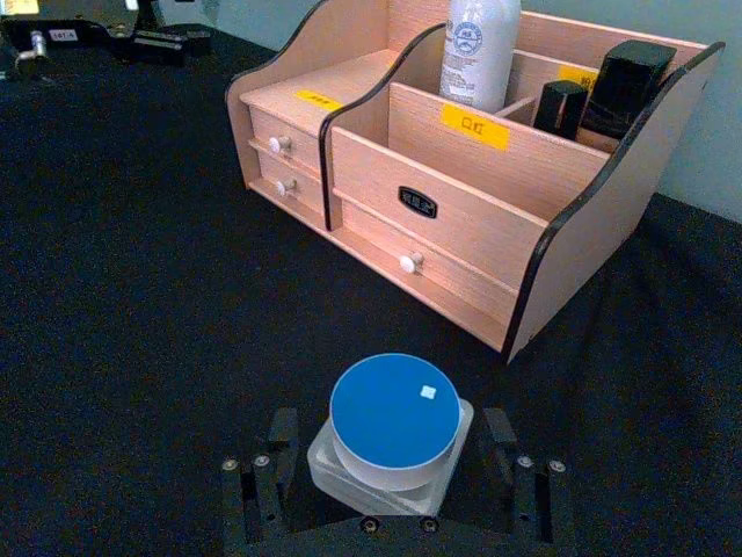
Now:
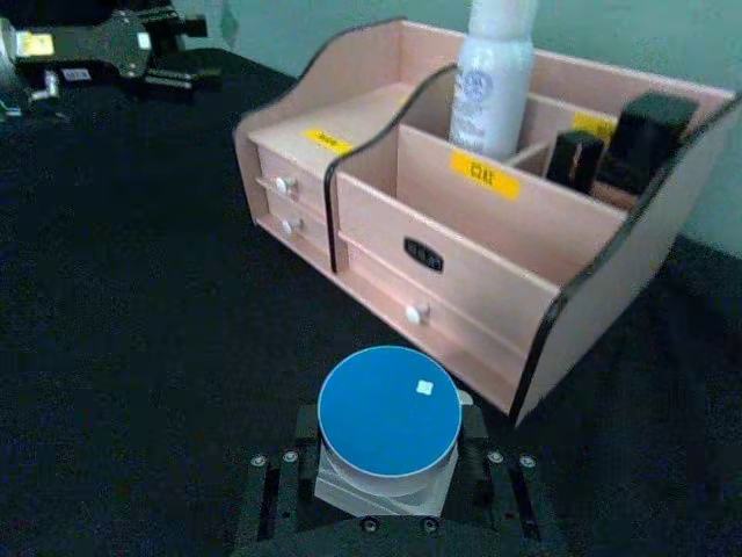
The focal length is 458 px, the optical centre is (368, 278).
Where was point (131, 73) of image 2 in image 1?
[120, 34]
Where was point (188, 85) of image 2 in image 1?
[177, 46]
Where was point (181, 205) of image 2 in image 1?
[172, 172]
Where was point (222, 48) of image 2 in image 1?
[202, 23]
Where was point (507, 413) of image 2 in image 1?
[499, 351]
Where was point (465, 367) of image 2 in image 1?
[458, 311]
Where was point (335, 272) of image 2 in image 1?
[329, 229]
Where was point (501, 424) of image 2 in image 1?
[494, 363]
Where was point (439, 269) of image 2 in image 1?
[433, 216]
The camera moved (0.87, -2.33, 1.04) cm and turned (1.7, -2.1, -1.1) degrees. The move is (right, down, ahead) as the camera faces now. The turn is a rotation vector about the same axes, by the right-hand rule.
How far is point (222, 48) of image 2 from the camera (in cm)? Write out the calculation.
In image 1: (202, 23)
Lens distortion: small
Corrected for the turn = (202, 23) rotated by (-1.7, 2.1, 1.1) degrees = (228, 41)
Shift in y = 41 - 48 = -7 px, too small to triangulate
Estimated depth ≈ 84.9 cm
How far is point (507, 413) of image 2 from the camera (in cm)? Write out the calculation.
In image 1: (499, 351)
Lens distortion: small
Corrected for the turn = (499, 351) rotated by (-1.7, 2.1, 1.1) degrees = (517, 369)
Shift in y = 369 - 413 = -44 px
Pixels from centre = 369 - 278 = 91 px
Depth = (focal length * move down - pixels from centre * move ahead) / shift = (458 * (-2.33) - 91 * 1.04) / (-44) = (-1067.14 - 94.64) / (-44) = -1161.78 / (-44) = 26.4 cm
